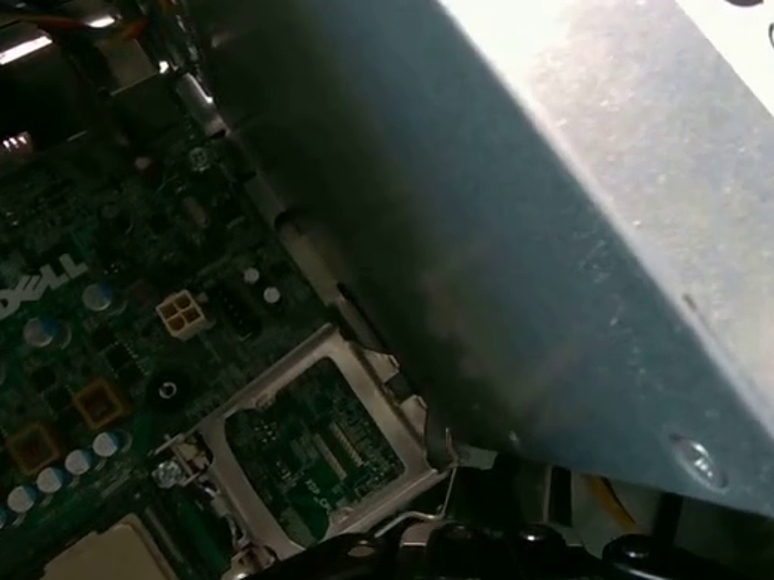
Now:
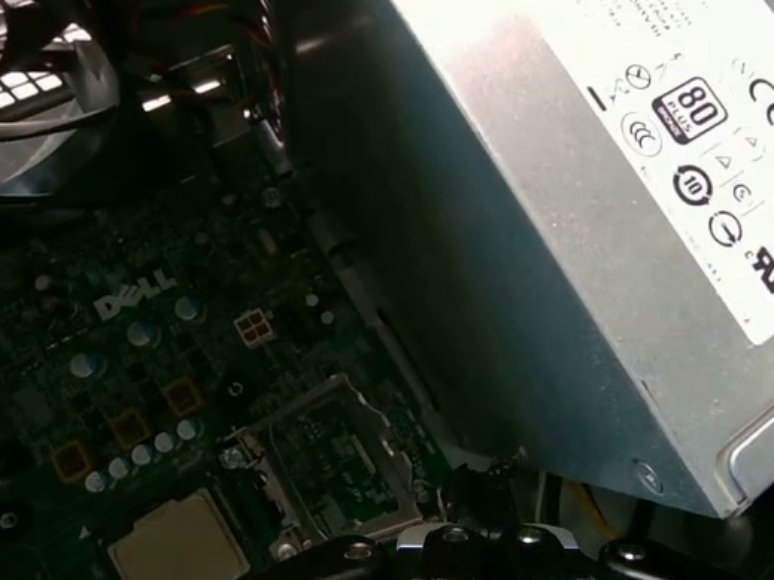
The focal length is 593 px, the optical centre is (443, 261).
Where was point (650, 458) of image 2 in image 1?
[704, 432]
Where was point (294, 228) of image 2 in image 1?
[228, 194]
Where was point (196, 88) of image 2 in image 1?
[81, 22]
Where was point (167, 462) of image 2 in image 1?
[87, 487]
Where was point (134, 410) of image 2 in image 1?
[39, 426]
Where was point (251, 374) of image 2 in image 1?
[185, 371]
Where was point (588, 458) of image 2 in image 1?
[600, 440]
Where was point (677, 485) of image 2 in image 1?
[757, 474]
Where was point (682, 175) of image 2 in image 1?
out of view
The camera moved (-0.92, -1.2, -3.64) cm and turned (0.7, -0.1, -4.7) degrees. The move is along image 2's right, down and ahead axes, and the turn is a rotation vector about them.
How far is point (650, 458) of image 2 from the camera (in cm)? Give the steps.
In image 1: (704, 432)
Lens distortion: small
With the camera's turn undone = (704, 432) rotated by (-0.7, 0.1, 4.7) degrees = (691, 461)
Shift in x = 691 - 650 = 41 px
Pixels from centre = 691 - 443 = 248 px
Depth = (focal length * move right - pixels from centre * move ahead) / shift = (593 * (-0.92) - 248 * (-3.64)) / 41 = (-545.56 - (-902.72)) / 41 = 357.16 / 41 = 8.7 cm
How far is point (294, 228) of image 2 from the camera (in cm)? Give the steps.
In image 1: (228, 194)
Lens distortion: small
With the camera's turn undone = (228, 194) rotated by (-0.7, 0.1, 4.7) degrees = (235, 184)
Shift in x = 235 - 294 = -59 px
Pixels from centre = 235 - 443 = -208 px
Depth = (focal length * move right - pixels from centre * move ahead) / shift = (593 * (-0.92) - (-208) * (-3.64)) / (-59) = (-545.56 - 757.12) / (-59) = -1302.68 / (-59) = 22.1 cm
